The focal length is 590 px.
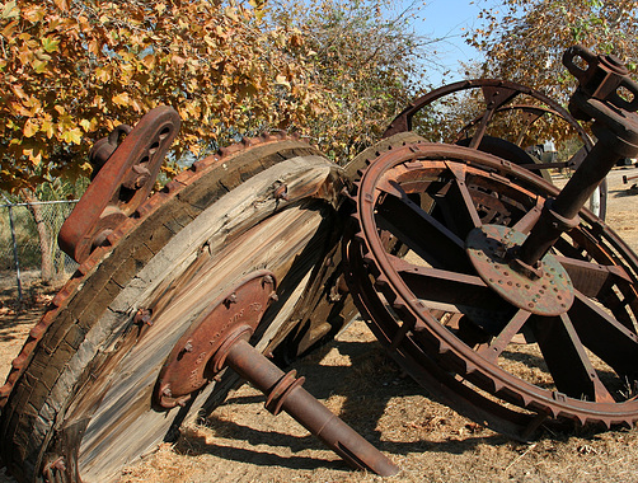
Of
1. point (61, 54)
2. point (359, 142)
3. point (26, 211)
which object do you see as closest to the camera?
point (61, 54)

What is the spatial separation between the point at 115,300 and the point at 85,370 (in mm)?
312

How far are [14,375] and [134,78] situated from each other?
345 centimetres

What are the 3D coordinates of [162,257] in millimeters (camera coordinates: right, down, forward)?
(-664, 67, 2514)

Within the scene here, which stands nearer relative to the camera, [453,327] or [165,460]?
[165,460]

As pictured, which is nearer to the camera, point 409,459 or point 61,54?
point 409,459

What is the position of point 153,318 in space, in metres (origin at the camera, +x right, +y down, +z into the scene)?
(-0.72, 0.34, 2.60)

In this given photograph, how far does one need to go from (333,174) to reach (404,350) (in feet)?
3.58

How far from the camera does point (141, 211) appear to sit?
2623 millimetres

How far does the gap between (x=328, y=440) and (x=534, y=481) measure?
1.04 meters

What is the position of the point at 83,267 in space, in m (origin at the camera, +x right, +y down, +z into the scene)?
(-0.99, 0.11, 2.51)

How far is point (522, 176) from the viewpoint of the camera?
436 cm

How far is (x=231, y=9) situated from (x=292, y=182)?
3.09 m

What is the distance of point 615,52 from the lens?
1109 centimetres

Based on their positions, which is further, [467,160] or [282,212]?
[467,160]

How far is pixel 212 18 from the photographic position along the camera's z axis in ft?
18.4

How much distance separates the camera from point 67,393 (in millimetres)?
2456

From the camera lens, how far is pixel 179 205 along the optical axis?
2643 millimetres

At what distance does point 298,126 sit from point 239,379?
4.76 metres

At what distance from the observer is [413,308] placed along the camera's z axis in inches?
114

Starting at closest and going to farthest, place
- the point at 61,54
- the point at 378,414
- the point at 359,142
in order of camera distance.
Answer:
the point at 378,414 → the point at 61,54 → the point at 359,142

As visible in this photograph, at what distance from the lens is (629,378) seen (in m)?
3.89

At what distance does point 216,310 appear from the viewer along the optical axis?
297cm
